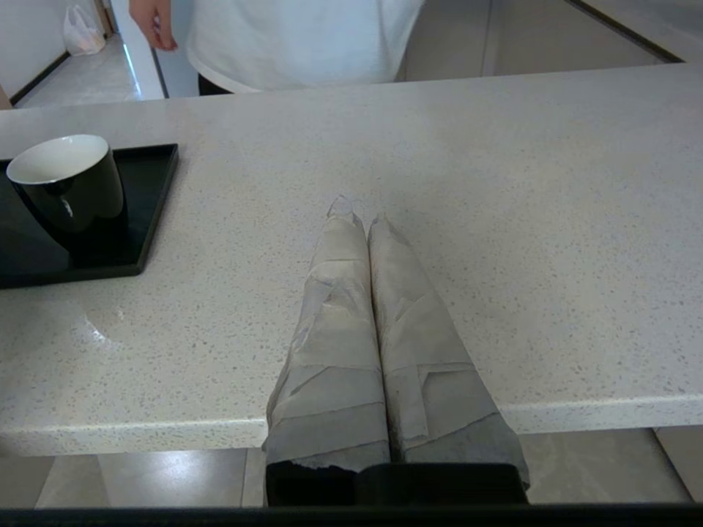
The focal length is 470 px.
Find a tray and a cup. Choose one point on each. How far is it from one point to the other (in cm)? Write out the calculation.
Tray: pixel (28, 260), depth ≈ 47.4 cm
Cup: pixel (57, 165), depth ≈ 46.6 cm
Gap in the image plane ≈ 10.1 cm
Depth gap = 47.4 − 46.6 = 0.8 cm
Straight-line distance = √(gap in the image plane² + depth gap²) = √(10.1² + 0.8²) = 10.1 cm
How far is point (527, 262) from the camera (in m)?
0.44
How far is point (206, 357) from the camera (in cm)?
37.8
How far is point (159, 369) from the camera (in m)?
0.37
